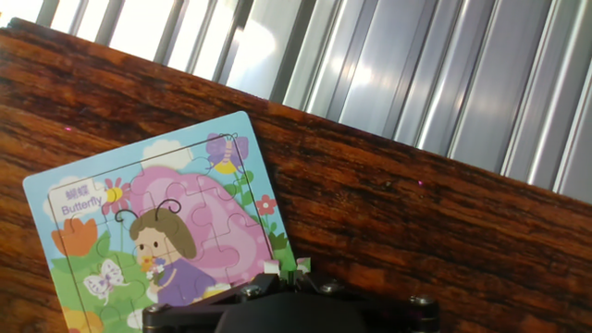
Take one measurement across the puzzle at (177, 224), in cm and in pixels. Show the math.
Physical size ≈ 14.5 cm
Edges: (48, 265), (272, 194)
Size in pixels = √((272 - 48)² + (265 - 194)²) = 235 px
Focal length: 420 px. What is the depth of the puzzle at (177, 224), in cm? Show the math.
Depth = focal length × physical size / size in pixels = 420 × 14.5 / 235 = 25.9 cm
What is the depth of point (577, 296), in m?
0.28
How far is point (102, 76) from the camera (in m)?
0.27
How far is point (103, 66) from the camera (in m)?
0.27
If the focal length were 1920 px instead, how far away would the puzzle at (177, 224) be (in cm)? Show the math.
Depth = focal length × physical size / size in pixels = 1920 × 14.5 / 235 = 118.5 cm
